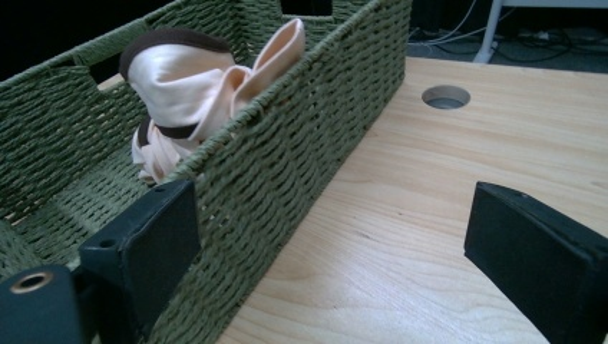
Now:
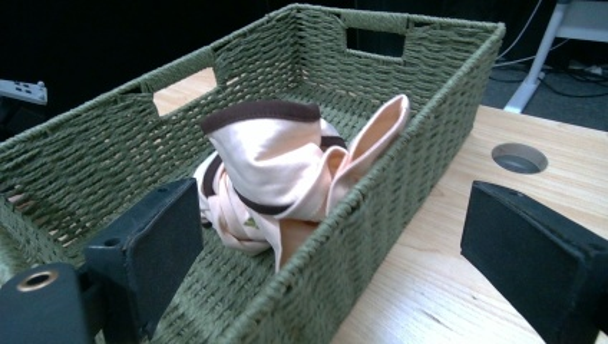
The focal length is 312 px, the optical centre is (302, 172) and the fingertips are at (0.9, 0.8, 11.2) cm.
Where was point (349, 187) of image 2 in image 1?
[249, 100]
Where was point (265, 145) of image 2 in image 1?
[167, 67]
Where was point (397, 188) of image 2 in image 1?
[315, 116]
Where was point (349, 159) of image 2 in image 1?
[249, 77]
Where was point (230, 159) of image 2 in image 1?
[141, 90]
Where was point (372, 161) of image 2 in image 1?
[271, 77]
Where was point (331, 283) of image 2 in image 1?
[249, 195]
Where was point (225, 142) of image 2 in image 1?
[136, 75]
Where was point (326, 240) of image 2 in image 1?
[225, 142]
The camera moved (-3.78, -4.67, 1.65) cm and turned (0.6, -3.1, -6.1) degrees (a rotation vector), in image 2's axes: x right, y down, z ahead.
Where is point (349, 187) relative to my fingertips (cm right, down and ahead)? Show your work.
Match in image 1: (249, 100)
Lens distortion: small
Without the rotation = (249, 100) rotated by (-0.6, 3.1, 6.1) degrees = (274, 100)
Shift in y = 100 - 187 = -87 px
Pixels from centre = 100 - 172 = -72 px
Depth = (focal length · move down - pixels from centre · move ahead) / shift = (312 · (-4.67) - (-72) · 1.65) / (-87) = (-1457.04 - (-118.8)) / (-87) = -1338.24 / (-87) = 15.4 cm
Right of the camera = (x - centre x) · depth / focal length = (349 - 302) · 15.4 / 312 = 2.3 cm
Down from the camera = (y - centre y) · depth / focal length = (187 - 172) · 15.4 / 312 = 0.7 cm
Offset = (right, down, depth) - fingertips = (2.3, 0.7, 15.4) - (0.9, 0.8, 11.2) = (1.4, -0.1, 4.2) cm
Is that point where the fingertips would close? no
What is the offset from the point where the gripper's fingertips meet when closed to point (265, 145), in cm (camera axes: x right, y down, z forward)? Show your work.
Match in image 1: (167, 67)
Lens distortion: small
Without the rotation = (167, 67) rotated by (-0.6, 3.1, 6.1) degrees = (198, 60)
Shift in y = 60 - 145 = -85 px
Pixels from centre = 60 - 172 = -112 px
Depth = (focal length · move down - pixels from centre · move ahead) / shift = (312 · (-4.67) - (-112) · 1.65) / (-85) = (-1457.04 - (-184.8)) / (-85) = -1272.24 / (-85) = 15.0 cm
Right of the camera = (x - centre x) · depth / focal length = (265 - 302) · 15.0 / 312 = -1.8 cm
Down from the camera = (y - centre y) · depth / focal length = (145 - 172) · 15.0 / 312 = -1.3 cm
Offset = (right, down, depth) - fingertips = (-1.8, -1.3, 15.0) - (0.9, 0.8, 11.2) = (-2.7, -2.1, 3.8) cm
Is that point where the fingertips would close? no
